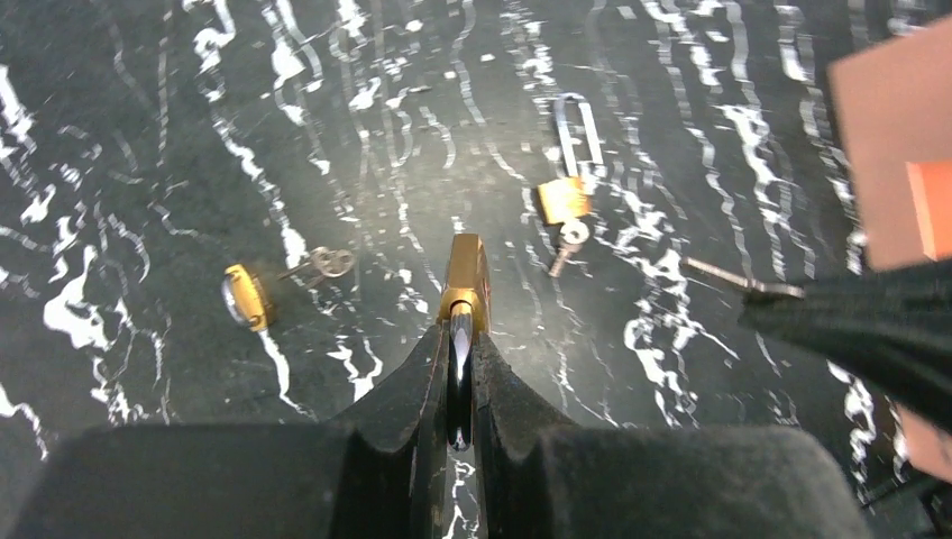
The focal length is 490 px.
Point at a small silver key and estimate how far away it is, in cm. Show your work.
Location: (573, 235)
Edges: (552, 263), (581, 222)
Size in the image = √((581 − 552)² + (263 − 222)²) = 50 px
Real size ≈ 3.3 cm
Depth = focal length × real size ÷ size in the image = 490 × 3.3 ÷ 50 = 32.3 cm
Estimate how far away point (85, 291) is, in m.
0.270
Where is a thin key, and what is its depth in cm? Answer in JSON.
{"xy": [785, 291], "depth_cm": 15.9}
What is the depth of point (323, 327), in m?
0.296
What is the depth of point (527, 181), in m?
0.315
